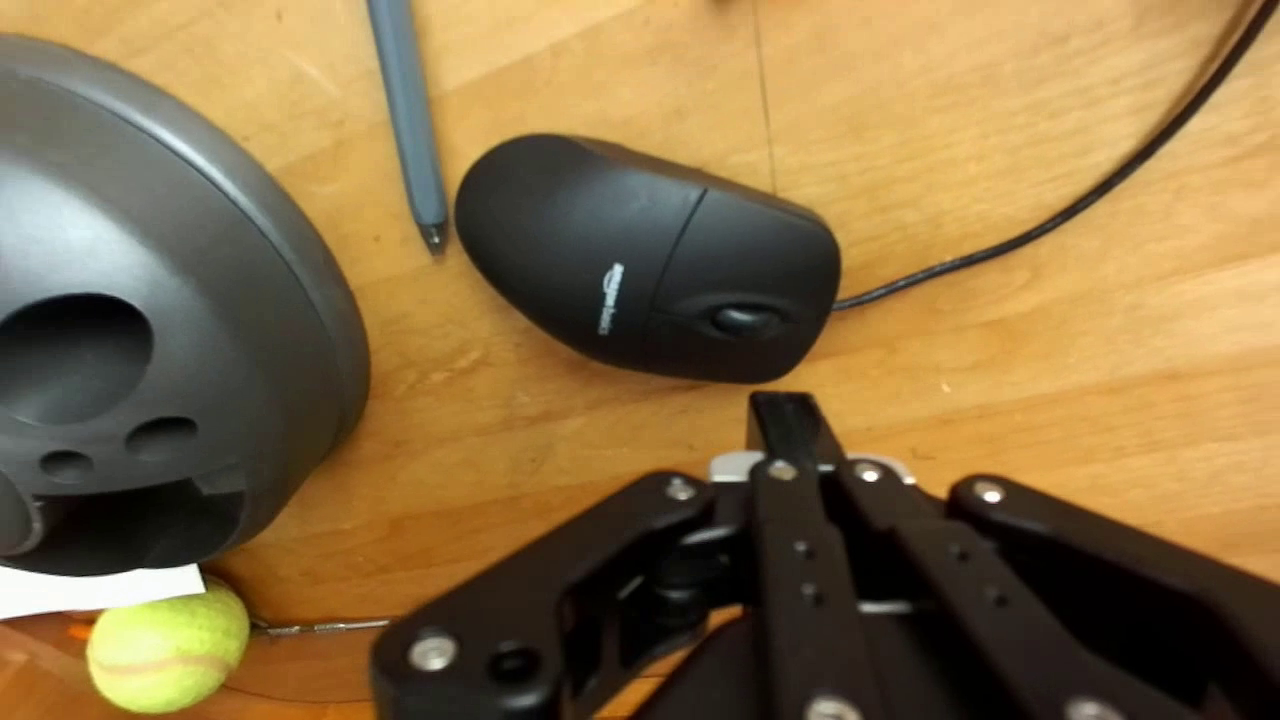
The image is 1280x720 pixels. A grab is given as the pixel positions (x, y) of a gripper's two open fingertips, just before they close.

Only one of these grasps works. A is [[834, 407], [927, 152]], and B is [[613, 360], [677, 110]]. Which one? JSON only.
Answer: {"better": "B", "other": "misses"}

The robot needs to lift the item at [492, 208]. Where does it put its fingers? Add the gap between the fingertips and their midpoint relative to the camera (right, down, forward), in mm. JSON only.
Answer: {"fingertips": [[521, 328], [590, 79]], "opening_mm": 81, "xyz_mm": [-26, -40, 203]}

